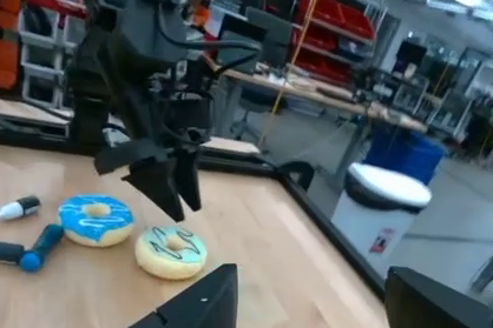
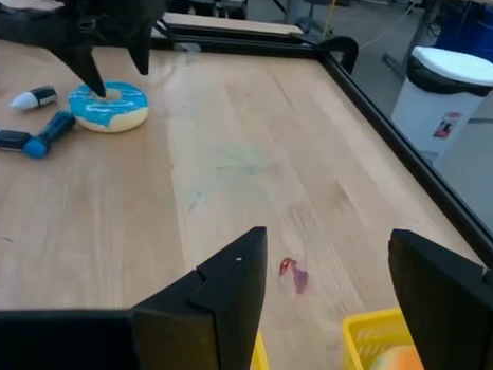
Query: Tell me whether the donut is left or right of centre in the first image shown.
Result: left
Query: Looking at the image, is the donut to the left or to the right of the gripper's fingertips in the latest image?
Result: left
